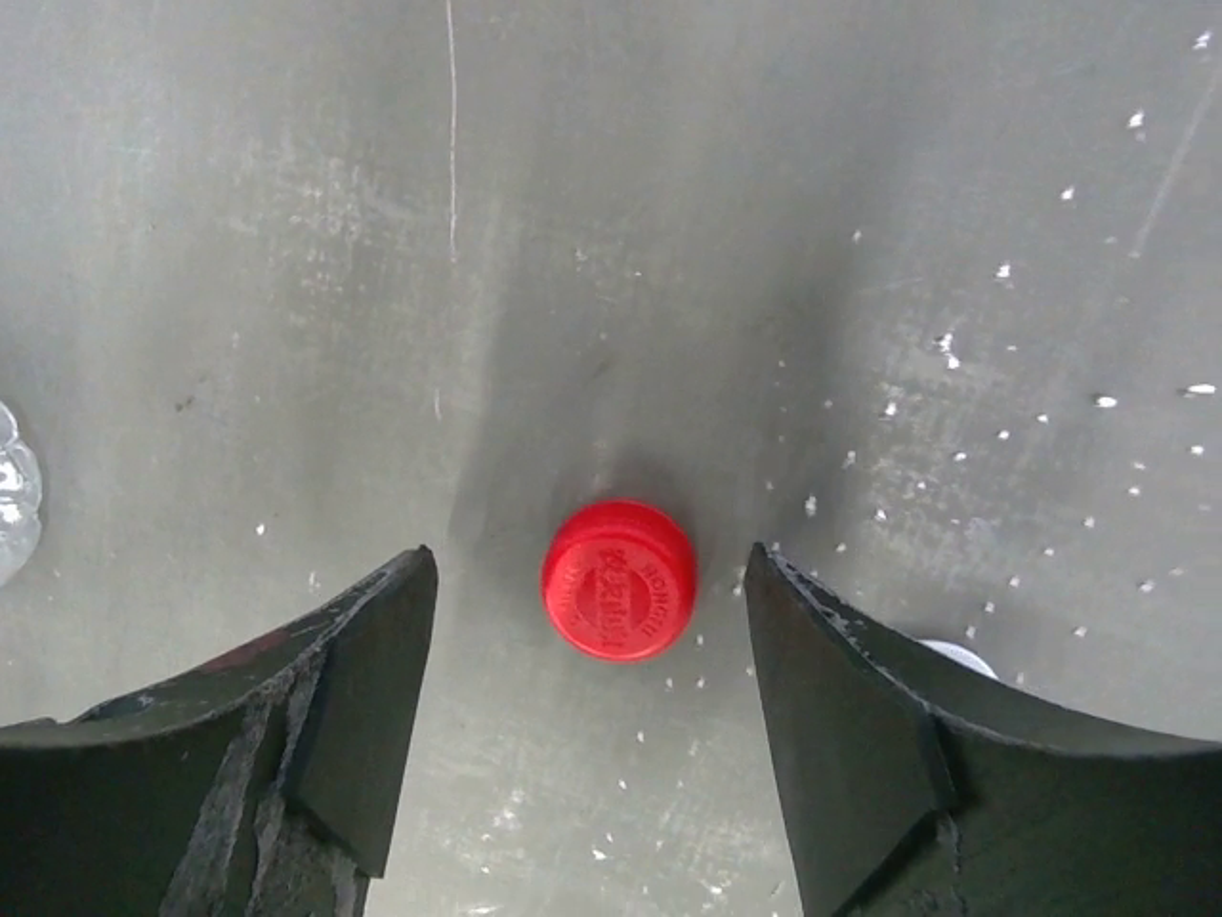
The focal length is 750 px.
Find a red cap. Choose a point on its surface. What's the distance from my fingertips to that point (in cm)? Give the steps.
Where the fingertips would meet: at (592, 566), depth ≈ 14.9 cm
Red cap: at (621, 558), depth ≈ 14.6 cm
Ahead = object depth − fingertip depth = 14.6 − 14.9 = -0.3 cm
Right of the fingertips ≈ 0.6 cm
Down from the fingertips ≈ -0.2 cm
Distance = √(ahead² + right² + down²) = √((-0.3)² + 0.6² + (-0.2)²) = 0.7 cm
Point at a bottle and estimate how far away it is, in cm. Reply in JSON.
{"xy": [20, 467], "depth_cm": 17.5}
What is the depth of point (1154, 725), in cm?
15.1
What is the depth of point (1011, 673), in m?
0.152
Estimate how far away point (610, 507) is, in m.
0.152
